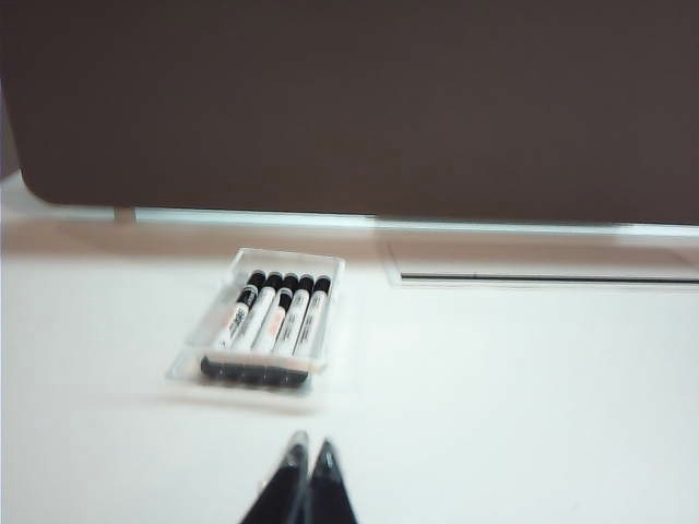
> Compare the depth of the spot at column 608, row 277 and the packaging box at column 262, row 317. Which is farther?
the spot at column 608, row 277
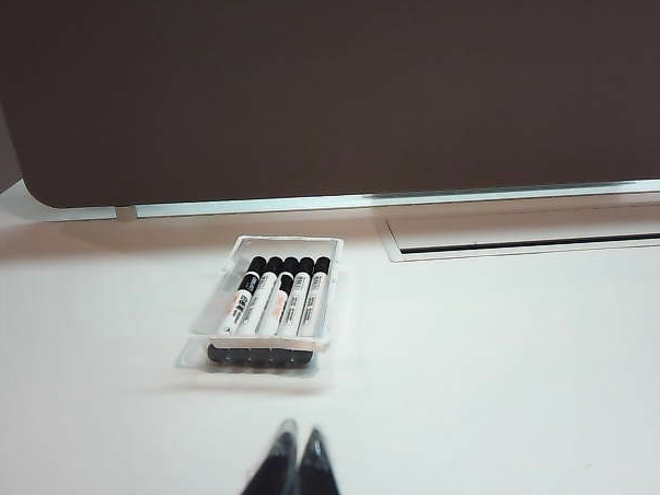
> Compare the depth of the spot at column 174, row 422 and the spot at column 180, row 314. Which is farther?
the spot at column 180, row 314
